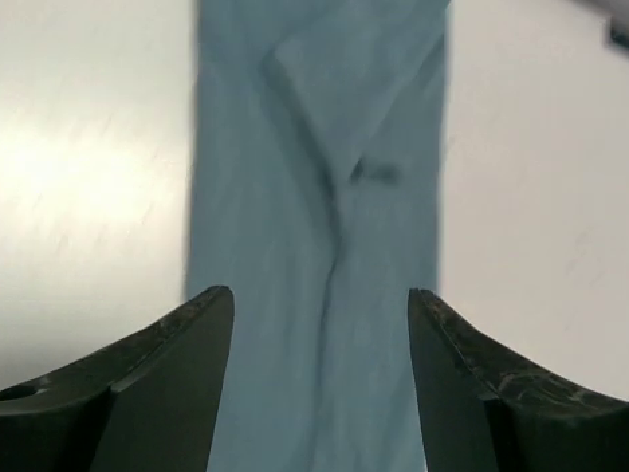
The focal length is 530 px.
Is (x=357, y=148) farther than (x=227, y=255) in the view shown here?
Yes

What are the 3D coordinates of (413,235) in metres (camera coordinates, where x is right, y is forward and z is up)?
(0.091, 0.481, 0.001)

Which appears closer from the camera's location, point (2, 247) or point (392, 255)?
point (2, 247)

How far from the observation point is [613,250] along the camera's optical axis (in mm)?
650

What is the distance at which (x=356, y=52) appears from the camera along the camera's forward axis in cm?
45.4

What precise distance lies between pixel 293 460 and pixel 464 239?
10.28 inches

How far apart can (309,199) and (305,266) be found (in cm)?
5.4

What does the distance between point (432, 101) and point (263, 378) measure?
298 mm

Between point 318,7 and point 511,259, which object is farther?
point 511,259

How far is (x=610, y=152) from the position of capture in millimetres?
653

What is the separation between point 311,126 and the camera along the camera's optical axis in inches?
16.85

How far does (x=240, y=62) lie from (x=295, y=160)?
8.4 centimetres

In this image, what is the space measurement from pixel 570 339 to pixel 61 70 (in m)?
0.574

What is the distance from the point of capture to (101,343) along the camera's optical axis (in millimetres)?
345

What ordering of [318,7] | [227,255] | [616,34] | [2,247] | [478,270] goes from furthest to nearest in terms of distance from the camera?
[616,34], [478,270], [318,7], [227,255], [2,247]

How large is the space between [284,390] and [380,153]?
216mm

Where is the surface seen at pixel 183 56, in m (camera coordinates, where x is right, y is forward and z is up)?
(-0.093, 0.379, 0.127)

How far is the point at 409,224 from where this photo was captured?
1.570 ft

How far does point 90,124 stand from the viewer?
346mm

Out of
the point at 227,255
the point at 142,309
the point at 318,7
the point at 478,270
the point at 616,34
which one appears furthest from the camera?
the point at 616,34

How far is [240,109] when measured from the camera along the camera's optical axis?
40.0 cm

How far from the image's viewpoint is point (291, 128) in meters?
0.420

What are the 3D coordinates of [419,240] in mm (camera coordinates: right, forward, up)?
(97, 484, -4)
